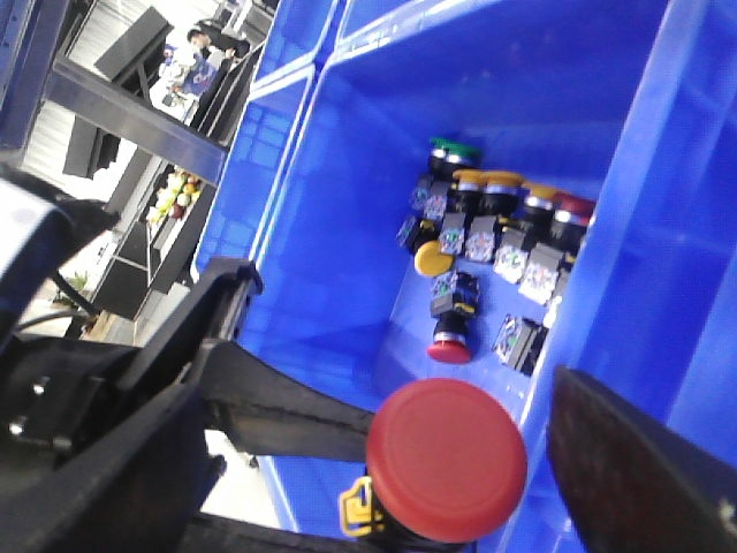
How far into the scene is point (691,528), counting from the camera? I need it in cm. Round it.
Close to 7 cm.
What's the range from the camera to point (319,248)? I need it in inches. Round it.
Roughly 23 in.
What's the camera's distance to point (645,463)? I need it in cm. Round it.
8 cm or so.
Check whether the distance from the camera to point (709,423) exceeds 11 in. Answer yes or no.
no
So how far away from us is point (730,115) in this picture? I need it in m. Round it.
I'd say 0.19 m.
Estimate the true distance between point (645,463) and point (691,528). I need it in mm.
roughly 12 mm
